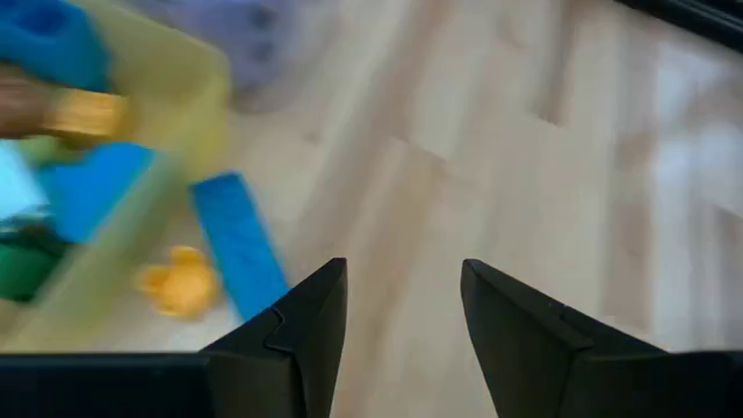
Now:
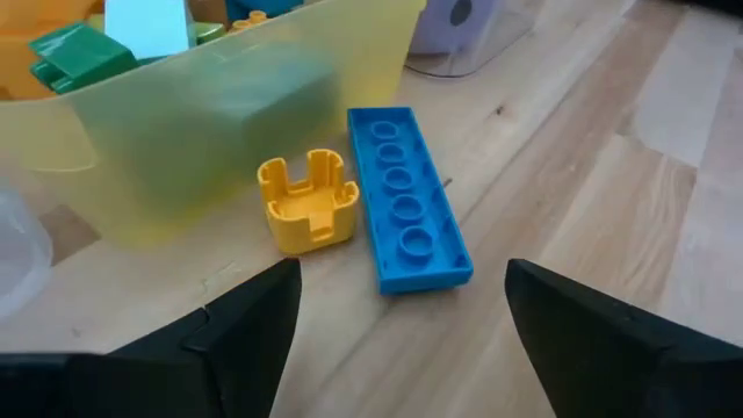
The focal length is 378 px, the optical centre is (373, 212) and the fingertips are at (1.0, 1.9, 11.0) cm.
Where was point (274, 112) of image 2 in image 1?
[137, 233]
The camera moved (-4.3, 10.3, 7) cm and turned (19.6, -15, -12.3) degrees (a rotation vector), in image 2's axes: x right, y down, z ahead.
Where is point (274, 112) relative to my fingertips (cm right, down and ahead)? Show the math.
In image 1: (137, 233)
Lens distortion: small
With the camera's turn undone = (137, 233) rotated by (-19.6, 15, 12.3) degrees = (236, 320)
Shift in y = 320 - 112 = 208 px
Pixels from centre = 320 - 212 = 108 px
Depth = (focal length * move down - pixels from centre * move ahead) / shift = (378 * 10.3 - 108 * 7) / 208 = (3893.4 - 756) / 208 = 3137.4 / 208 = 15.1 cm
Right of the camera = (x - centre x) * depth / focal length = (274 - 373) * 15.1 / 378 = -4.0 cm
Down from the camera = (y - centre y) * depth / focal length = (112 - 212) * 15.1 / 378 = -4.0 cm
Offset = (right, down, depth) - fingertips = (-4.0, -4.0, 15.1) - (1.0, 1.9, 11.0) = (-5.0, -5.9, 4.1) cm
Would the fingertips close on that exact spot? no
